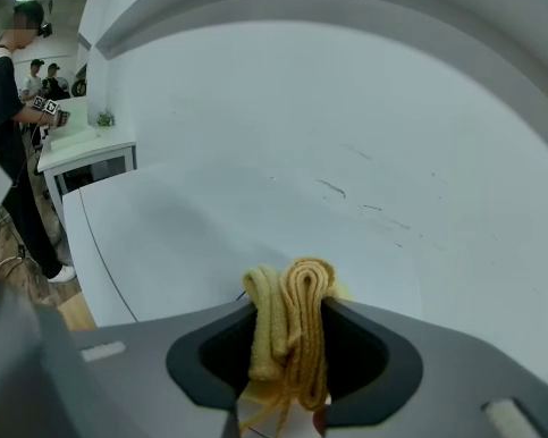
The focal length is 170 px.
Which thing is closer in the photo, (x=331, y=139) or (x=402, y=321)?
(x=402, y=321)

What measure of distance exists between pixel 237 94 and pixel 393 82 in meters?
0.393

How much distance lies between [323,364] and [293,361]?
20 millimetres

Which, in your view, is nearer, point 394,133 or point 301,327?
point 301,327

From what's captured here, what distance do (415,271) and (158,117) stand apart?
1151mm

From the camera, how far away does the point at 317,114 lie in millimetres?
339

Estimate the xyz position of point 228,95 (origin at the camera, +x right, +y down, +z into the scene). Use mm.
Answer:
(-141, -361, 440)

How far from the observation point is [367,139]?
304 mm

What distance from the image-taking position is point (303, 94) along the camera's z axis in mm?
336

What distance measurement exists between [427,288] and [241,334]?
0.507 meters

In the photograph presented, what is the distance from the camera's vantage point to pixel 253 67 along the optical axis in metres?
0.367

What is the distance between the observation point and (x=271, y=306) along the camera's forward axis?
8.7 centimetres

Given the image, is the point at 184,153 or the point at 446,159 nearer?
the point at 446,159

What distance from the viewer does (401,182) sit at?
0.297 metres

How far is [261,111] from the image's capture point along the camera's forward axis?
407 millimetres

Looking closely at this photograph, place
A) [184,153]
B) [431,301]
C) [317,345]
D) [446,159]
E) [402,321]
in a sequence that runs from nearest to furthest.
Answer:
[402,321] → [317,345] → [446,159] → [431,301] → [184,153]

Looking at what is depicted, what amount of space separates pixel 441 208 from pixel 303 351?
395 mm

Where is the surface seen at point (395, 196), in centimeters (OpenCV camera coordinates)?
(26.0, -4.8, 31.4)

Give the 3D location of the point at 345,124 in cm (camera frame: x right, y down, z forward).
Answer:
(14.8, -20.2, 31.6)

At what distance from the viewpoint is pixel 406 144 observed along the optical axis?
265 millimetres

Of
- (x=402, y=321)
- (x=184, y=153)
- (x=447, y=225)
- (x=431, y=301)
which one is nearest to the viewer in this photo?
(x=402, y=321)

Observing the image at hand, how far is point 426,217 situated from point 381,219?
100mm

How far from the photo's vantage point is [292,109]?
36.4 centimetres
